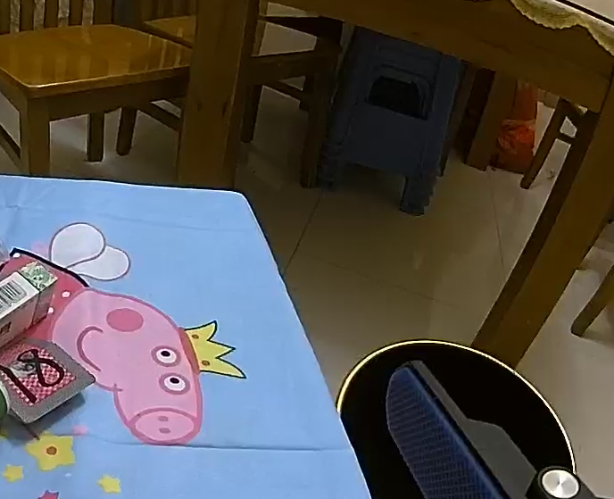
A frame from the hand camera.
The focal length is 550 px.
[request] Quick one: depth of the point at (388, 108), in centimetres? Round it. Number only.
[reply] 158
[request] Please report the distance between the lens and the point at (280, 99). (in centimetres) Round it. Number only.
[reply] 221
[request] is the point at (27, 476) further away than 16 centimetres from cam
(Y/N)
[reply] Y
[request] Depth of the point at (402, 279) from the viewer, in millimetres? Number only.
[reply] 1407
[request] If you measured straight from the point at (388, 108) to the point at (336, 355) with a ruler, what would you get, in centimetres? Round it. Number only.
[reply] 79
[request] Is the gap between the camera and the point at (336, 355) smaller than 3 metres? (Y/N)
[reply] Y
